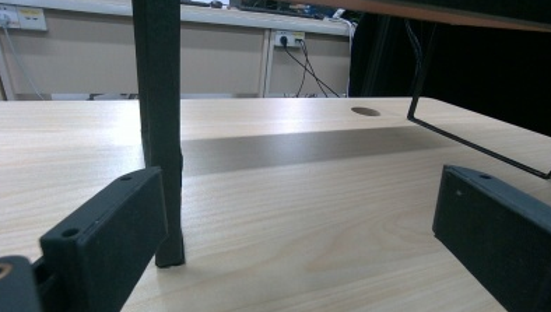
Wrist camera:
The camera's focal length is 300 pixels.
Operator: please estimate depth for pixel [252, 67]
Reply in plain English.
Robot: Pixel [252, 67] is at a depth of 159.8 centimetres.
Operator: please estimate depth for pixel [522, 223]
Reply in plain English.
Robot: Pixel [522, 223] is at a depth of 6.6 centimetres.
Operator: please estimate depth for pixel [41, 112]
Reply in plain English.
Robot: Pixel [41, 112] is at a depth of 37.6 centimetres.
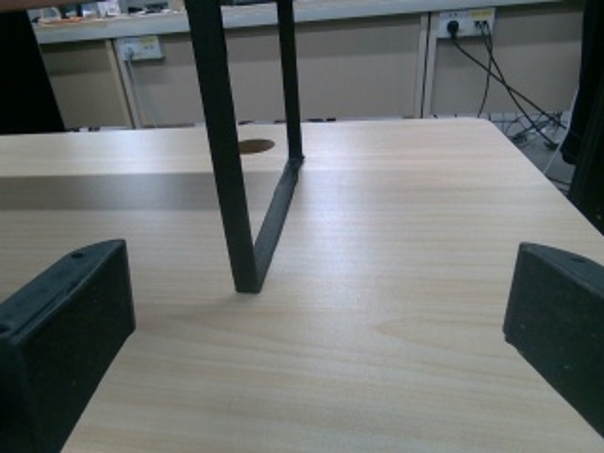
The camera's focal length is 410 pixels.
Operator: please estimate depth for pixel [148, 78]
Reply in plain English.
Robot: Pixel [148, 78] is at a depth of 158.7 centimetres.
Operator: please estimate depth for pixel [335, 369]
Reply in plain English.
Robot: Pixel [335, 369] is at a depth of 20.2 centimetres.
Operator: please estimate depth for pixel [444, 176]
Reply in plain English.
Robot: Pixel [444, 176] is at a depth of 39.4 centimetres.
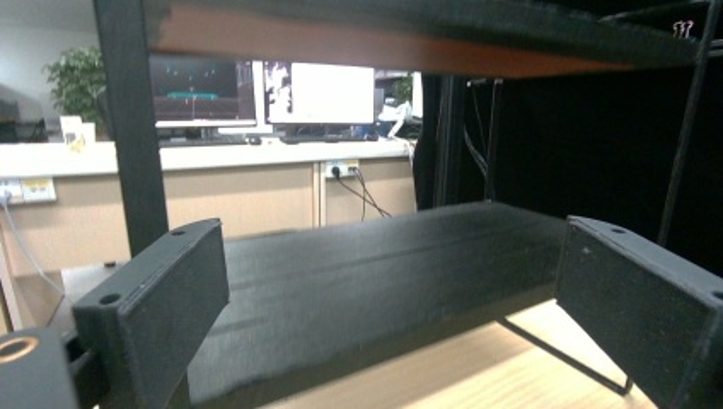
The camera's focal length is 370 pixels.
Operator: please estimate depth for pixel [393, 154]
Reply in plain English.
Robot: Pixel [393, 154] is at a depth of 180.2 centimetres.
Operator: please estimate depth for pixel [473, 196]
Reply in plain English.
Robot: Pixel [473, 196] is at a depth of 146.3 centimetres.
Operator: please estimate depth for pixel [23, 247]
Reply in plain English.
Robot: Pixel [23, 247] is at a depth of 119.2 centimetres.
